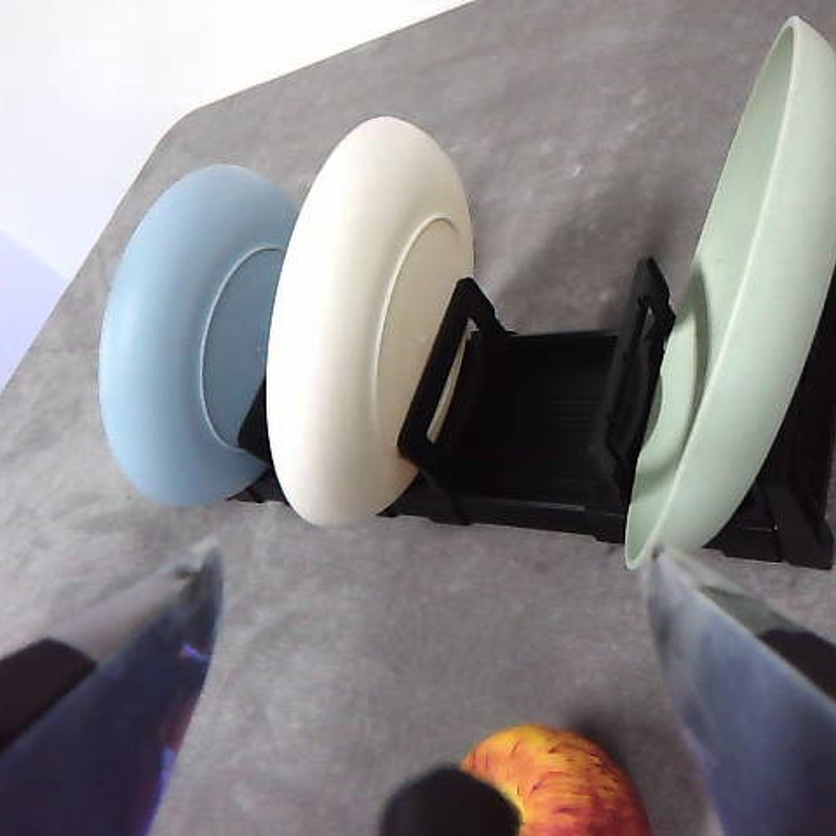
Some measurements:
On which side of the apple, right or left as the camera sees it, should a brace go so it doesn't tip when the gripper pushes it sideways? Right
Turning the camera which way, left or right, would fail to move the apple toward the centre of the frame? Left
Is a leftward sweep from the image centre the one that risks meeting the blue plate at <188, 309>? Yes
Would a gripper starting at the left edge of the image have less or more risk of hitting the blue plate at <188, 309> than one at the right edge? More
